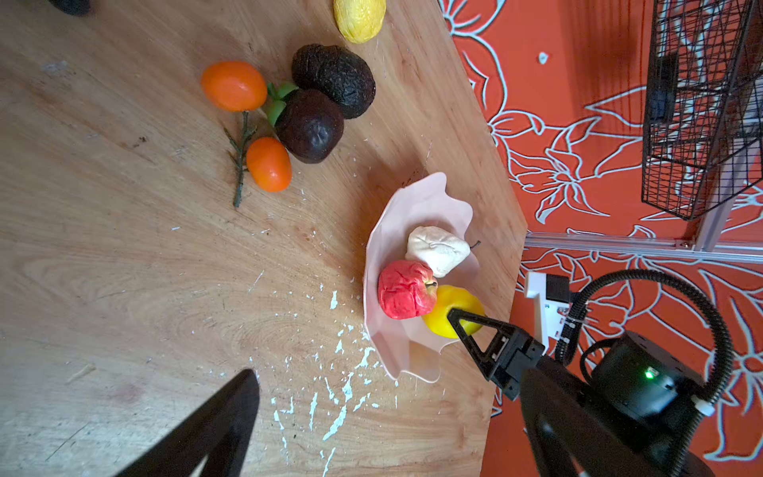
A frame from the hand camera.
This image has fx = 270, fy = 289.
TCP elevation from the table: 19.1 cm
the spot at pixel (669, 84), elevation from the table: 28.3 cm
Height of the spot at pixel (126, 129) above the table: 0.0 cm
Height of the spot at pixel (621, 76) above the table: 23.4 cm
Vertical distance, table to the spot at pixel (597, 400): 23.3 cm
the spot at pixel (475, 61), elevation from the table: 2.3 cm
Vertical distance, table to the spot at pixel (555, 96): 13.9 cm
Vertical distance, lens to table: 25.4 cm
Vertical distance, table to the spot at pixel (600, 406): 23.6 cm
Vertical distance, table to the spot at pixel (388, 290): 3.9 cm
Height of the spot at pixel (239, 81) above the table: 4.1 cm
